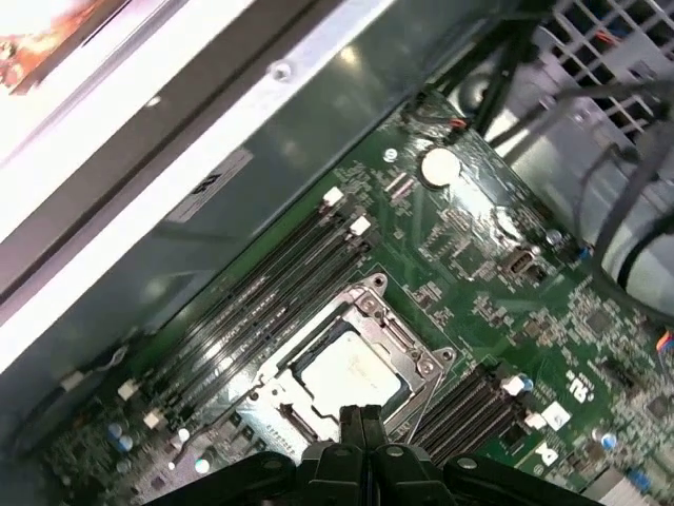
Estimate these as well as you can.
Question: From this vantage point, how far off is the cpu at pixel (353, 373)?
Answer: 8.8 inches

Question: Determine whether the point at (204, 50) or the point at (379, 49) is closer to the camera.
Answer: The point at (204, 50)

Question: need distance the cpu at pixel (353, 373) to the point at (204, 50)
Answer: 7.1 inches

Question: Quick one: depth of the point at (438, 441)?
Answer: 9.0 inches

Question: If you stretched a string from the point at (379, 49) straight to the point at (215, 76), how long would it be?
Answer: 3.2 inches

